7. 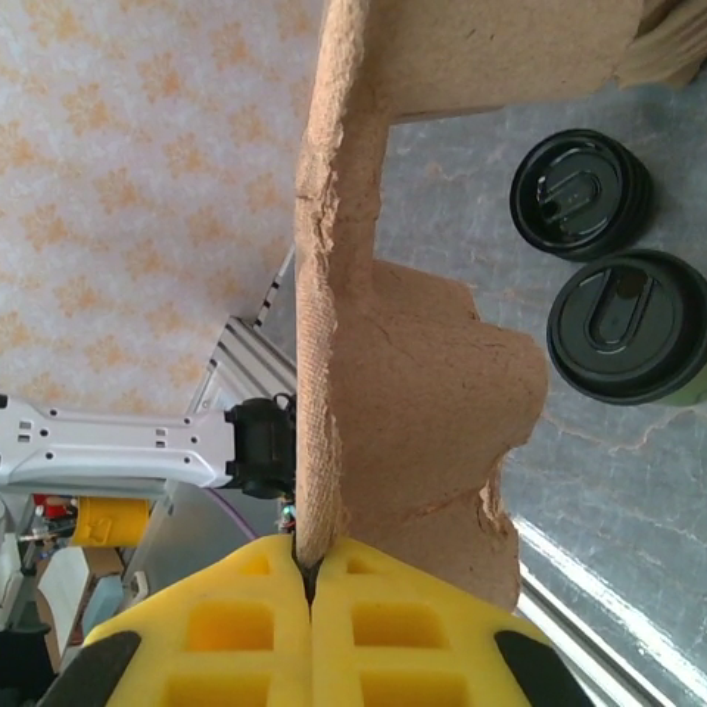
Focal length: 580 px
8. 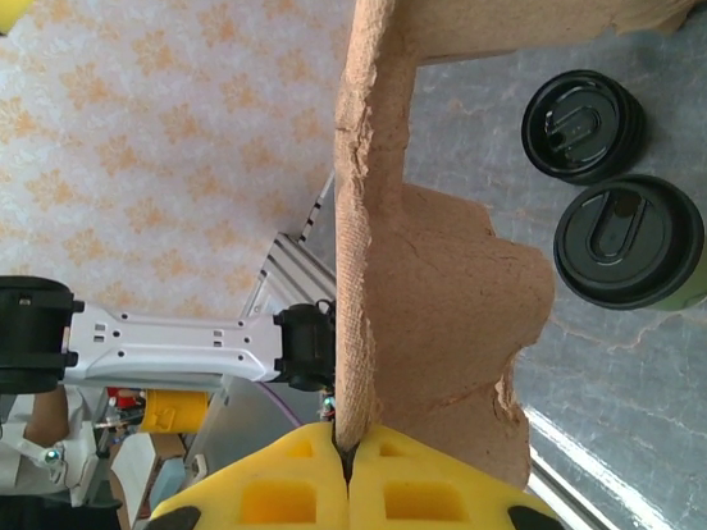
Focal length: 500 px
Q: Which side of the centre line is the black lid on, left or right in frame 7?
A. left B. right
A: B
